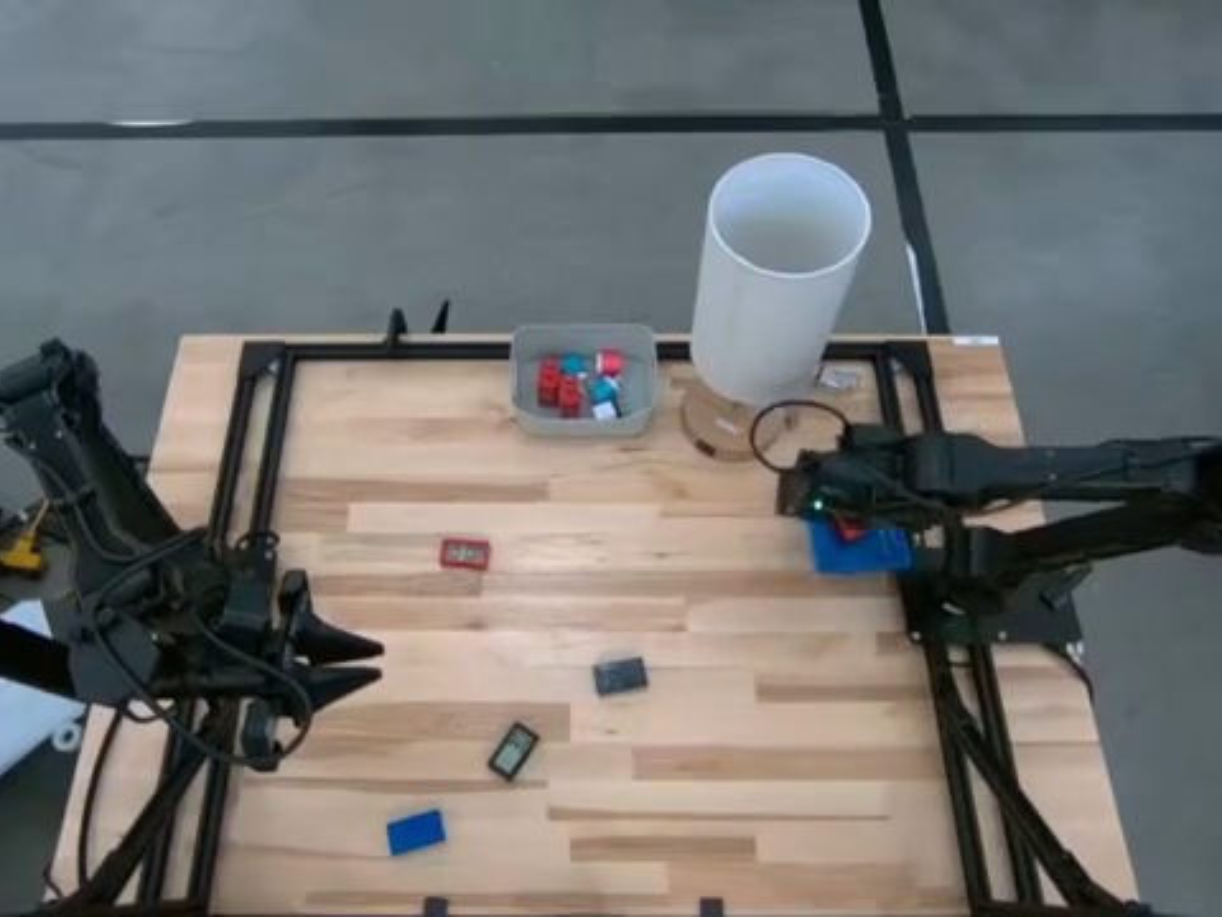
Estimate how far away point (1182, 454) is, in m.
0.674
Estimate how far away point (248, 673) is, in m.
0.652
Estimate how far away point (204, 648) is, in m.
0.667
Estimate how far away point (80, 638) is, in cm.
59.3
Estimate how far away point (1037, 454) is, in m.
0.718
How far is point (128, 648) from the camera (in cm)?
59.1
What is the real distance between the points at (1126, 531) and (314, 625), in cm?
75.6
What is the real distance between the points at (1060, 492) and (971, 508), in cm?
7.2
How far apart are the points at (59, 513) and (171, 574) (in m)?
0.109
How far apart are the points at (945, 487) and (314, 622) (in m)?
0.570
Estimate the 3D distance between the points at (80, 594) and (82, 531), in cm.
5.6
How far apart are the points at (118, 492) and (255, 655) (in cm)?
30.6
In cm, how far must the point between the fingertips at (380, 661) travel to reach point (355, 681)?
2.9
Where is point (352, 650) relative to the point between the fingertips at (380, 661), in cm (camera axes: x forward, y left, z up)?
1.1, 2.7, 0.6
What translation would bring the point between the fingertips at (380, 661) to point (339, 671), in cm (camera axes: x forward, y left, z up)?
-2.3, 2.9, -0.3
